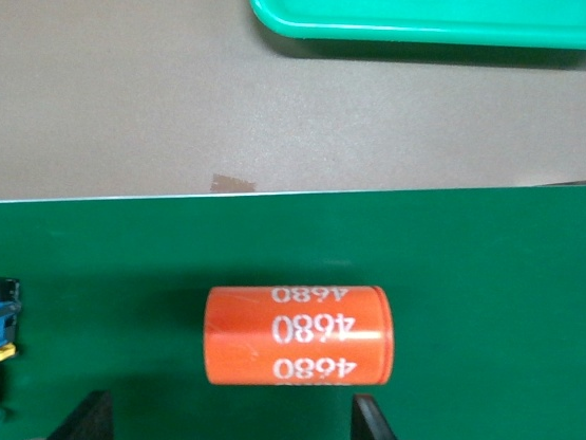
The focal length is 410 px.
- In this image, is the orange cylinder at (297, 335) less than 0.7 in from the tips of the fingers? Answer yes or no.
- no
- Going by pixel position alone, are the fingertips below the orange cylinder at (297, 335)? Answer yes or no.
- yes
